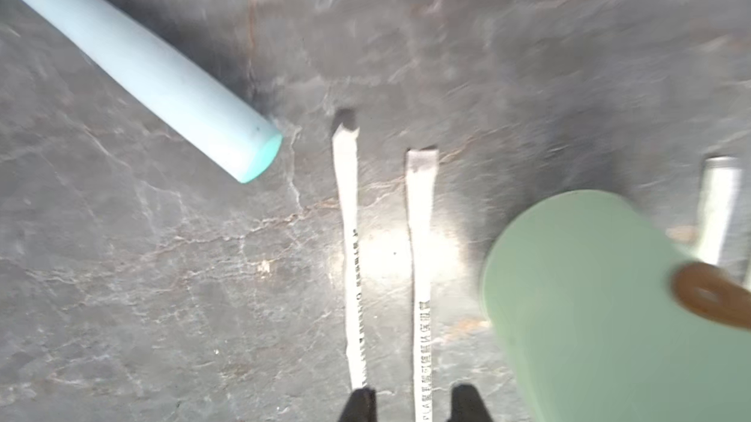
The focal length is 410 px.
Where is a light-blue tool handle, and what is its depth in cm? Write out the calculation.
Position in the image: (182, 94)
Edges: (120, 84), (158, 37)
Size in pixels = √((158 − 120)² + (84 − 37)²) = 60 px
Actual size ≈ 2.1 cm
Distance from the camera = focal length × actual size ÷ size in pixels = 410 × 2.1 ÷ 60 = 14.3 cm
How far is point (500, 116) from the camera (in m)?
0.201
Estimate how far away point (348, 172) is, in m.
0.197
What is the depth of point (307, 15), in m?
0.174
